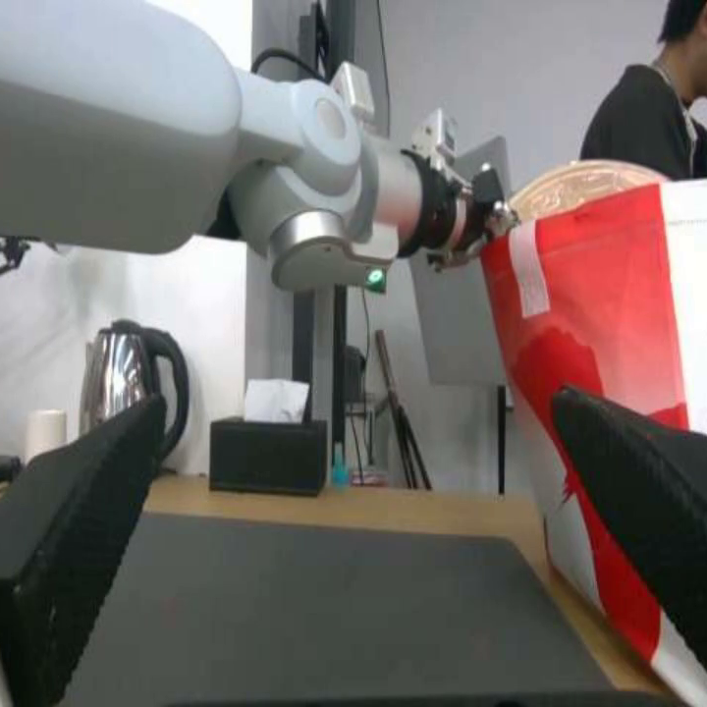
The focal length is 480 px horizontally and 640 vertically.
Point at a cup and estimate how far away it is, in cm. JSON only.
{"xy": [43, 423], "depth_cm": 86.9}
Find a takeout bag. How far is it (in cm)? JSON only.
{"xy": [642, 298], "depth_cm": 34.6}
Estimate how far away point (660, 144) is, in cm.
102.0
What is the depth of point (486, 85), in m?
3.182
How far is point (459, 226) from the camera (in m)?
0.434
